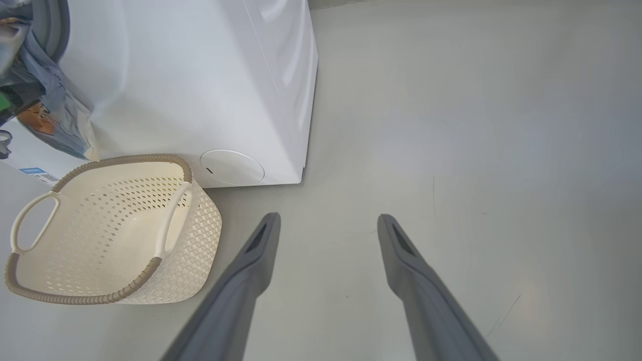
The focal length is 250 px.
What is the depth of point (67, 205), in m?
0.423
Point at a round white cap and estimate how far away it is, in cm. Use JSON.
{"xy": [231, 167], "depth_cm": 42.6}
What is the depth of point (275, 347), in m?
0.332
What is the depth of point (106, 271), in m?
0.452
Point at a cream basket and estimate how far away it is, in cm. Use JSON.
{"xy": [100, 298], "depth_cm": 27.4}
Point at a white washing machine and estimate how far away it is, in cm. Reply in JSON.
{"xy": [200, 75], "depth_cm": 27.3}
